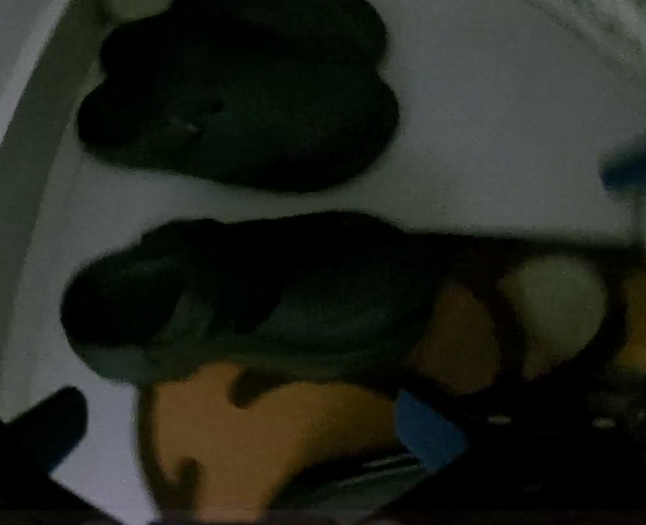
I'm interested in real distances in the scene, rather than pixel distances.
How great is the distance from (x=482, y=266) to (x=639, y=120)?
10.33 inches

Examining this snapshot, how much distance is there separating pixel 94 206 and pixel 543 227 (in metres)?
0.395

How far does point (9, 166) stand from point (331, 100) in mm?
280

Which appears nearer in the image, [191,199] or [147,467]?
[147,467]

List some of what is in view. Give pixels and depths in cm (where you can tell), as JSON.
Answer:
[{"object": "clog", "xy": [245, 300]}, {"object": "mat", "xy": [232, 435], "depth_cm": 32.6}]

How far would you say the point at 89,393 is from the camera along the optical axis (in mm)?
343

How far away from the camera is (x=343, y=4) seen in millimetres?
405

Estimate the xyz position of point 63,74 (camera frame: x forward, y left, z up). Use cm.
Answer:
(40.0, 25.0, 19.1)

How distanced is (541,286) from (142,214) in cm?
33.8

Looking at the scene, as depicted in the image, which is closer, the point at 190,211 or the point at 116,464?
the point at 116,464

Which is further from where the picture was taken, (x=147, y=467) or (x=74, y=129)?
(x=74, y=129)

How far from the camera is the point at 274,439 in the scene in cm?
32.4

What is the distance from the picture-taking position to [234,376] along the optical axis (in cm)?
34.0

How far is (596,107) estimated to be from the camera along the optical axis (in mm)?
411

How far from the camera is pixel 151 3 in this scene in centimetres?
44.3

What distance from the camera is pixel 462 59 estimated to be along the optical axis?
17.18 inches

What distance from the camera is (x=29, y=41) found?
0.355m

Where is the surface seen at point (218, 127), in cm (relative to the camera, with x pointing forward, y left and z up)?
(34.8, 7.7, 10.3)
